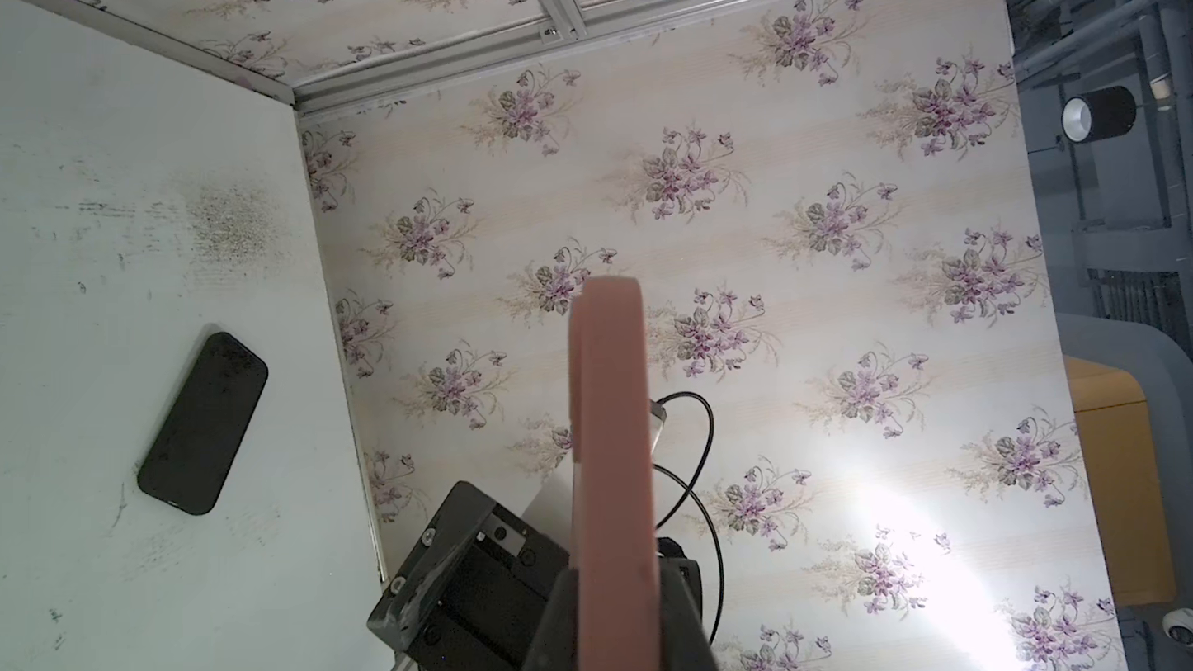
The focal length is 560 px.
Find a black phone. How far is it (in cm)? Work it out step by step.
Pixel: (189, 459)
Edge pixels: (172, 406), (241, 440)
Apparent size = √((241 − 172)² + (440 − 406)²) = 77 px
Actual size ≈ 6.8 cm
Distance from the camera = focal length × actual size / apparent size = 560 × 6.8 / 77 = 49.5 cm
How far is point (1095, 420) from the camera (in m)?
1.997
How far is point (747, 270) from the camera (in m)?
0.774
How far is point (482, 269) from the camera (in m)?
0.811
